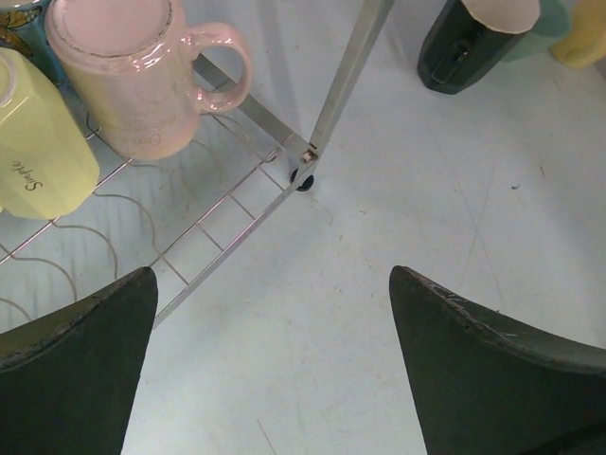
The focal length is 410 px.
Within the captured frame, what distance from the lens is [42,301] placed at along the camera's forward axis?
0.28 meters

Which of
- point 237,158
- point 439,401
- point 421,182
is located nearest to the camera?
point 439,401

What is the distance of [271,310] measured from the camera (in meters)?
0.37

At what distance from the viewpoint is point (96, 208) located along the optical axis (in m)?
0.36

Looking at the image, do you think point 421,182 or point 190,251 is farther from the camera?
point 421,182

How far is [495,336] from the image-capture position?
0.09m

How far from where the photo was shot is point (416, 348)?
0.13 m

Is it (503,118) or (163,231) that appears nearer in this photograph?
(163,231)

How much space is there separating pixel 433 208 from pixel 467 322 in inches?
14.23

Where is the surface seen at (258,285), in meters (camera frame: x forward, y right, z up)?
(0.372, -0.042, -0.053)

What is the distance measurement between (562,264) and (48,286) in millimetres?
493

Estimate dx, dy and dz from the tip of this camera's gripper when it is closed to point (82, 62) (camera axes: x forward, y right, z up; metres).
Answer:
(0.083, -0.119, 0.117)

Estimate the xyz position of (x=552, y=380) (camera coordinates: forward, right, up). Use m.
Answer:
(0.065, 0.039, -0.024)

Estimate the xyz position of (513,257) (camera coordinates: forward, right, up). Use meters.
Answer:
(0.440, 0.220, -0.031)

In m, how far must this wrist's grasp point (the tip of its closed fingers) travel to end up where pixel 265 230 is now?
0.24

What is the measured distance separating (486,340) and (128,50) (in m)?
0.24

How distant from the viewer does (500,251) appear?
0.44 meters

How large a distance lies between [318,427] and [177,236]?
0.21m

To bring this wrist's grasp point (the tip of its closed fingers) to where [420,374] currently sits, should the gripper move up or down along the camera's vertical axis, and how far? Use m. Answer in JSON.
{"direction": "down", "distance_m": 0.025}

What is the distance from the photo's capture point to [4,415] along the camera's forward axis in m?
0.06

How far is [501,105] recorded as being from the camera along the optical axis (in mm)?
510

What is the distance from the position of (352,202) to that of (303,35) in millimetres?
217

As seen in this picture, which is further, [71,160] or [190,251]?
[190,251]

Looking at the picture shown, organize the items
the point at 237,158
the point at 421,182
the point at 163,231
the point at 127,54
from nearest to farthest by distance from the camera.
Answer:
the point at 127,54 < the point at 163,231 < the point at 237,158 < the point at 421,182

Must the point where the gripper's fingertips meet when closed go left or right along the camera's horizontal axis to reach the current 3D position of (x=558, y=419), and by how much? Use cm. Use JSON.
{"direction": "right", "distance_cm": 5.1}

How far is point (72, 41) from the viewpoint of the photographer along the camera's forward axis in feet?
0.76

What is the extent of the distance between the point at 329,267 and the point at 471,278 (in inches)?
5.79
